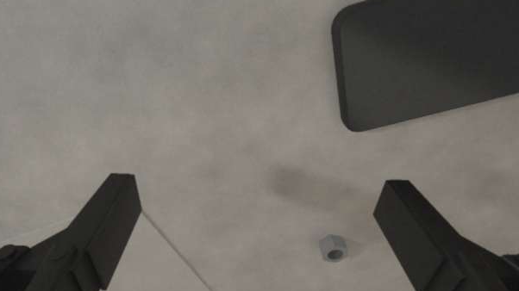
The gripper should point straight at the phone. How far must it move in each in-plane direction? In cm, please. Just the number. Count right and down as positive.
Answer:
+8.2, -5.7
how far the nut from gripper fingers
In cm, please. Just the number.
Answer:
11.9
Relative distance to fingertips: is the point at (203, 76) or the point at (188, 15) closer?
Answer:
point at (203, 76)
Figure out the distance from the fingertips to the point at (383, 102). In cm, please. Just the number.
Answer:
8.3
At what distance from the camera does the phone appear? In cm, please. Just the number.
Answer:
12.2
